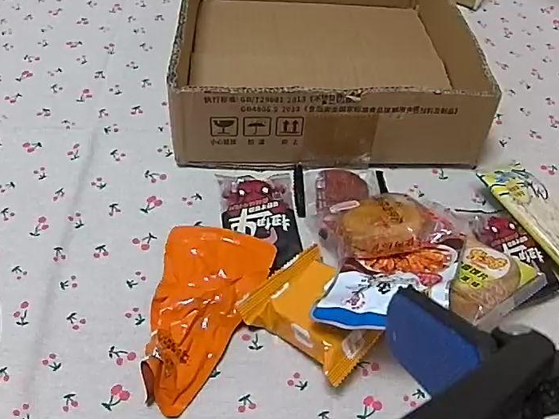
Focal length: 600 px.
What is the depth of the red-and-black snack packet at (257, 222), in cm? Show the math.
Physical size ≈ 5.2 cm
Opposite edges: (222, 225), (295, 220)
Apparent size = √((295 - 222)² + (225 - 220)²) = 73 px
Depth = focal length · physical size / apparent size = 600 · 5.2 / 73 = 42.7 cm
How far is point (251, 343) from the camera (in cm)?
36.2
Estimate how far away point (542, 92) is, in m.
0.54
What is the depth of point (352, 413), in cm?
32.2
